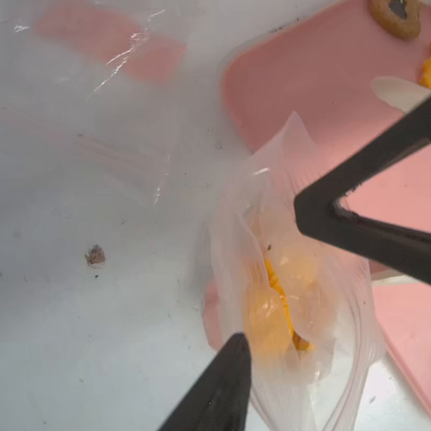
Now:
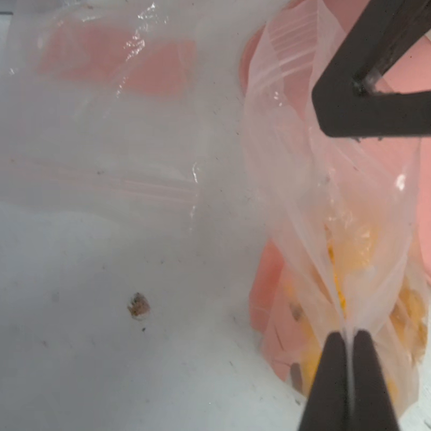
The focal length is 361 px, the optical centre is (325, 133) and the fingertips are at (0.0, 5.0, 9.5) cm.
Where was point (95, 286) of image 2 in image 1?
[56, 231]
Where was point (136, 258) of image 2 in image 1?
[99, 213]
